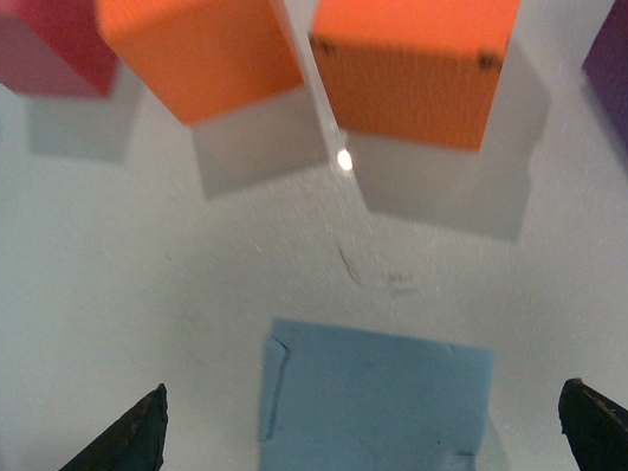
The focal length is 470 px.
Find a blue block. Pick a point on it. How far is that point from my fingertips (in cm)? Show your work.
Where the fingertips would meet: pixel (341, 395), depth ≈ 10.0 cm
Blue block: pixel (373, 417), depth ≈ 11.6 cm
Ahead = object depth - fingertip depth = 11.6 - 10.0 = 1.6 cm
Right of the fingertips ≈ 0.9 cm
Down from the fingertips ≈ 0.9 cm
Total distance = √(ahead² + right² + down²) = √(1.6² + 0.9² + 0.9²) = 2.0 cm
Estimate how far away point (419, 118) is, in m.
0.173
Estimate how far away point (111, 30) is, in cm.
15.9
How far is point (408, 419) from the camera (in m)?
0.114
